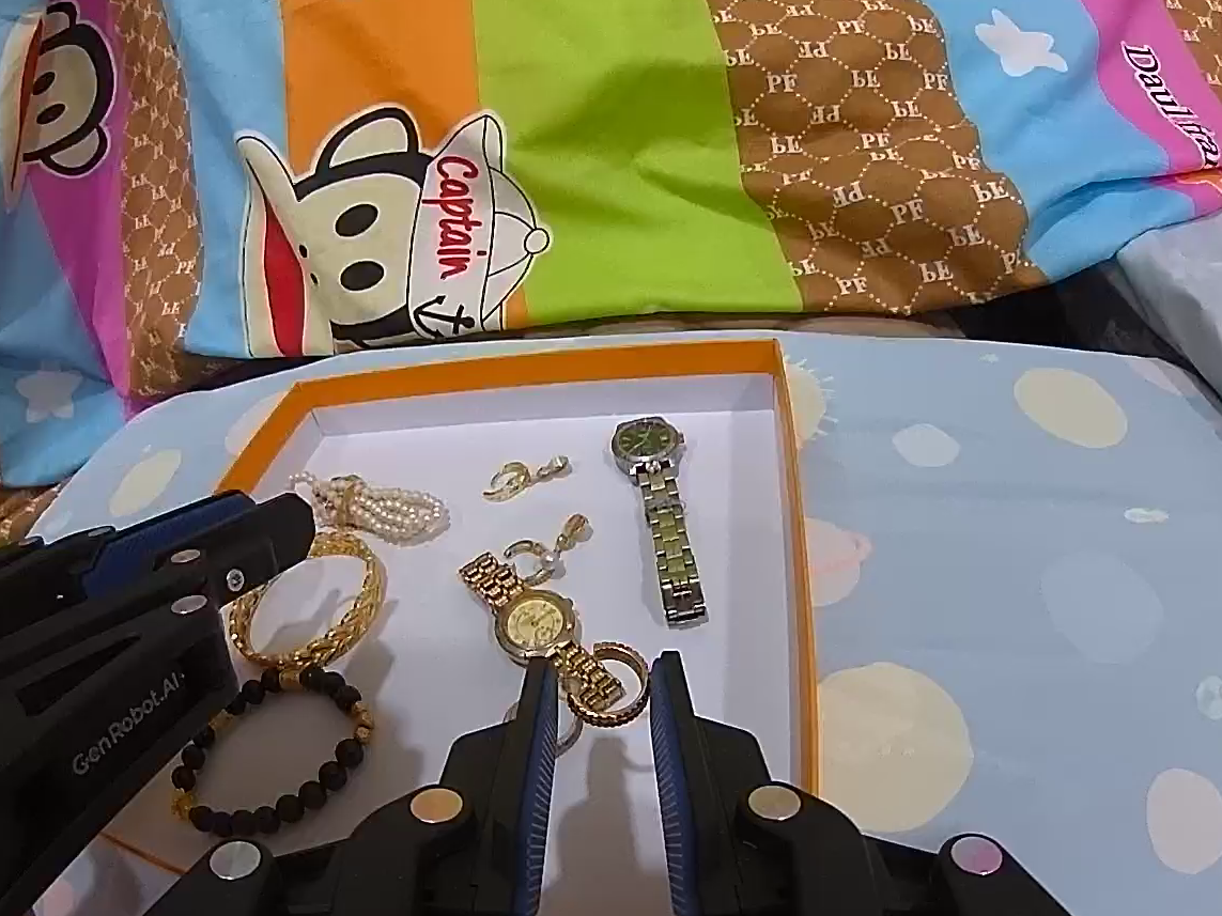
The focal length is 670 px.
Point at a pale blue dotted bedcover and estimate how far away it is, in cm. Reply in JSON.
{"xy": [1092, 643], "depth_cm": 14.8}
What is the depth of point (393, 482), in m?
0.253
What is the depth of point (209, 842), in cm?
15.1
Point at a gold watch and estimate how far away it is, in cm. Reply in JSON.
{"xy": [534, 619], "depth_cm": 18.7}
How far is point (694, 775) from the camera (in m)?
0.087
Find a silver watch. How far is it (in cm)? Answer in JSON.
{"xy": [646, 446], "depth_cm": 23.2}
